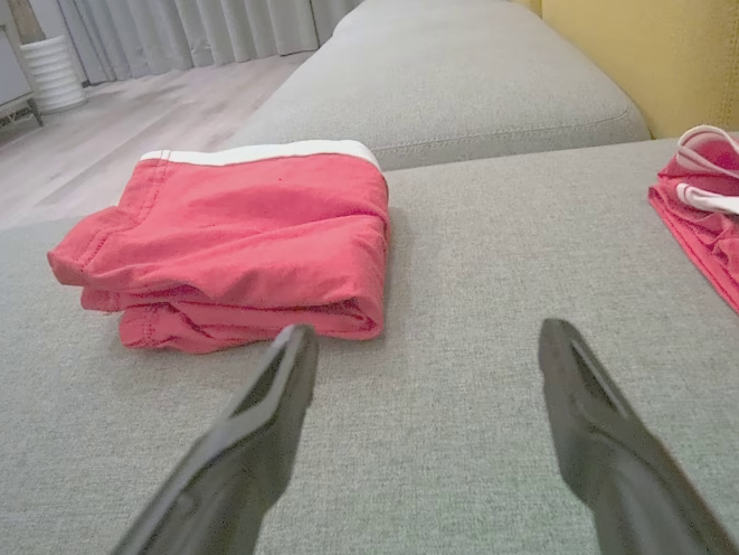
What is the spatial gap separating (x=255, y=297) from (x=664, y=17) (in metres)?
0.623

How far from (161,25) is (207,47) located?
0.305 m

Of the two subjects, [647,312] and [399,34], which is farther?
[399,34]

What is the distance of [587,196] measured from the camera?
343 millimetres

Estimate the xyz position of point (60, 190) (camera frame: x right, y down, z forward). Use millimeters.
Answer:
(-1043, -292, 1965)

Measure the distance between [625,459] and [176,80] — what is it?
395.5 centimetres

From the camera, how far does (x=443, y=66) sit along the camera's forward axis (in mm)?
822

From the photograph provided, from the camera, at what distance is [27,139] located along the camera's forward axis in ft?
9.440

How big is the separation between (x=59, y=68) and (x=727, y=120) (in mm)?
3621

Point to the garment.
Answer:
(239, 233)

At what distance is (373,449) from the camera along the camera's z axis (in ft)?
0.670

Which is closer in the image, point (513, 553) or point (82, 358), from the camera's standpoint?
point (513, 553)

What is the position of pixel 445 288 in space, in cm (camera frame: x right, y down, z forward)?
(3.9, 0.6, 27.8)

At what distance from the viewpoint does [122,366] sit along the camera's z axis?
27.4cm

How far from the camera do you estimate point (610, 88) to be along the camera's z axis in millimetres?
682

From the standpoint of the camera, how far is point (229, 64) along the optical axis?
3.850 meters

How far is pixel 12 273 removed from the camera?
1.322 ft

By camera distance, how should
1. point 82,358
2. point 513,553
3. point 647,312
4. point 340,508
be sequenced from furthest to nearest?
point 82,358 > point 647,312 > point 340,508 > point 513,553
